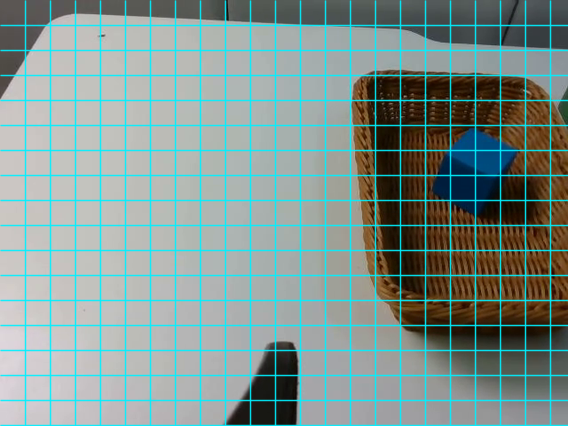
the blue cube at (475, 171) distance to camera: 48.7 centimetres.
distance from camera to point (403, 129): 60.2 centimetres.
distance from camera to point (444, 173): 51.2 centimetres.
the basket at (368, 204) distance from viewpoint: 45.2 centimetres.
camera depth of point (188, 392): 40.8 centimetres.
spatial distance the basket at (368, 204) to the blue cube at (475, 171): 10.9 centimetres.
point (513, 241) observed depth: 49.9 centimetres.
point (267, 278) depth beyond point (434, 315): 8.8 centimetres.
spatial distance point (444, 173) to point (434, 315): 17.1 centimetres.
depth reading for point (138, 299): 45.9 centimetres.
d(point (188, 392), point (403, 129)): 36.2 centimetres.
